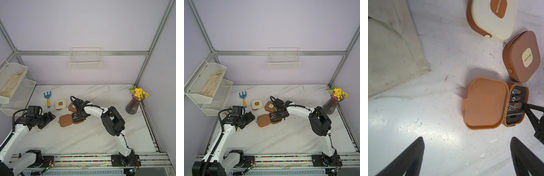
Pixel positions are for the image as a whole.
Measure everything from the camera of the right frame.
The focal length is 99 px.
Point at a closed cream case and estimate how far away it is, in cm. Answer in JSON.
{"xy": [491, 19], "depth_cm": 19.0}
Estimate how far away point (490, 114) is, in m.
0.24
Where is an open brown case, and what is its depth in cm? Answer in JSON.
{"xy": [485, 103], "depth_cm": 23.0}
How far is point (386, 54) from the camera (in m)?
0.14
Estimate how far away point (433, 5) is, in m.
0.17
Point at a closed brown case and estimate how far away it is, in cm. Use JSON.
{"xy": [522, 56], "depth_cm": 24.8}
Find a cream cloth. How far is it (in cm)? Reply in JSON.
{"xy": [368, 53], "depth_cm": 13.3}
